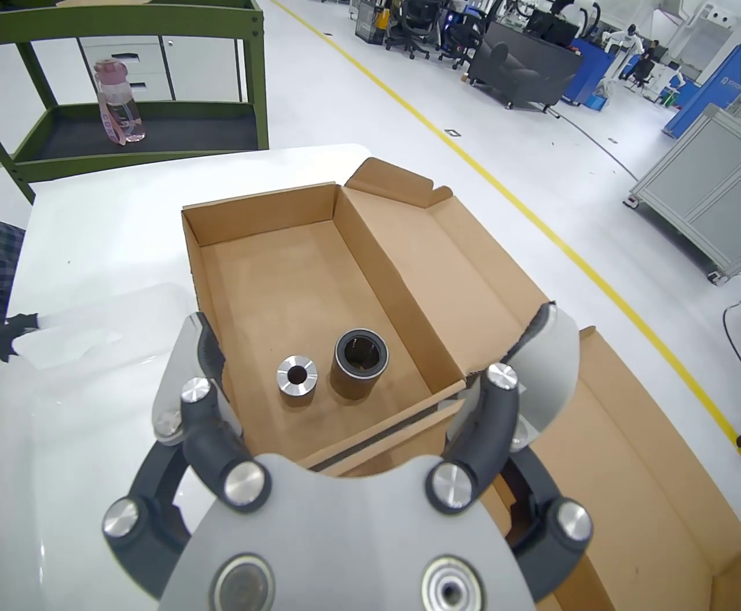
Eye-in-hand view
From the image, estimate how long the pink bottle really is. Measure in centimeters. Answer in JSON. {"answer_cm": 21.2}
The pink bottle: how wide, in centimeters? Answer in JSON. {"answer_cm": 9.0}
